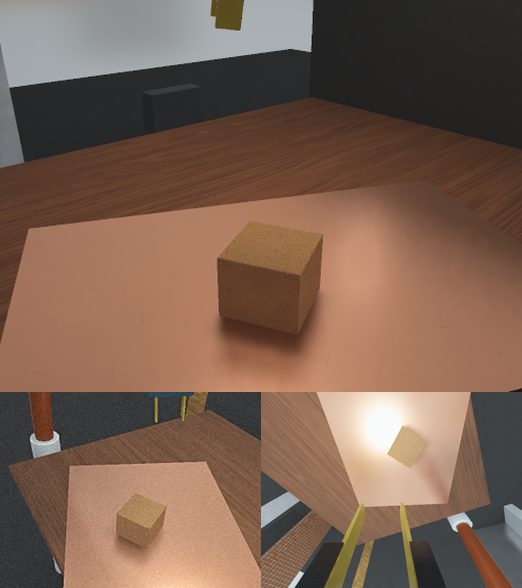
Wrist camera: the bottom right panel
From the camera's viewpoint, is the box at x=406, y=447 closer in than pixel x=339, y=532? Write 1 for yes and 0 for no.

1

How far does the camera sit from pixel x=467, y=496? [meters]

Relative to the camera, pixel x=467, y=496 sits at a depth of 0.420 m.

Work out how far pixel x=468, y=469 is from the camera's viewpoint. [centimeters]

The camera sees pixel x=468, y=469 at a depth of 36.1 cm.

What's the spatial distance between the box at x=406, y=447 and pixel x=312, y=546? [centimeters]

Measured in 3D, the distance from the box at x=406, y=447 to pixel x=312, y=546 is 141.3 cm.

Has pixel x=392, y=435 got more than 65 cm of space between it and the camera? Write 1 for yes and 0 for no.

0

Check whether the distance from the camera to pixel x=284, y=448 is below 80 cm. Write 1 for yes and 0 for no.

1

